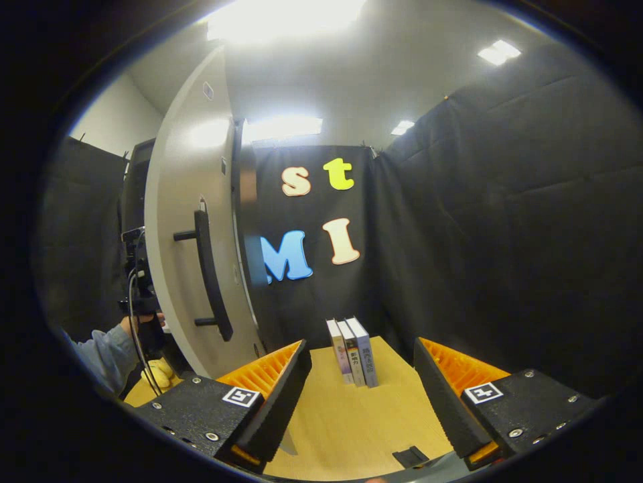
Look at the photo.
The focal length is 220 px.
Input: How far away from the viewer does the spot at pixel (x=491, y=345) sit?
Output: 486 mm
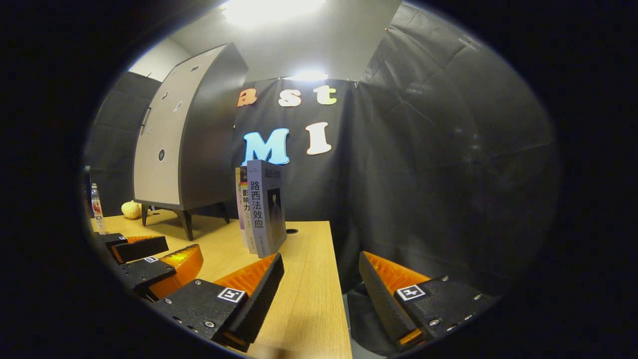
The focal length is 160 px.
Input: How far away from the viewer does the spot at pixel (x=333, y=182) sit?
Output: 926 mm
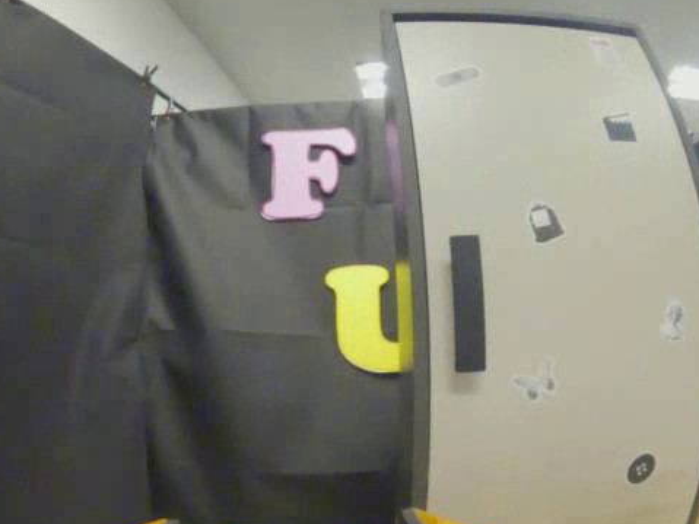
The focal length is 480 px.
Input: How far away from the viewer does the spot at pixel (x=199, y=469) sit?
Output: 1012 mm
